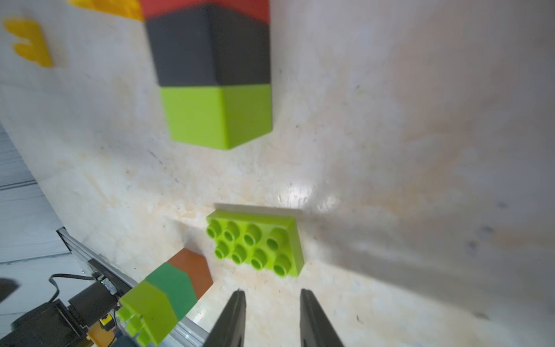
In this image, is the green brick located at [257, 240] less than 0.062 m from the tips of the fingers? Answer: yes
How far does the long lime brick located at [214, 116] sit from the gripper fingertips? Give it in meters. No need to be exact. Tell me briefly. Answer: About 0.08 m straight-line.
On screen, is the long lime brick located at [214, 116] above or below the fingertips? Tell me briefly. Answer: In the photo, the long lime brick located at [214, 116] is above the fingertips.
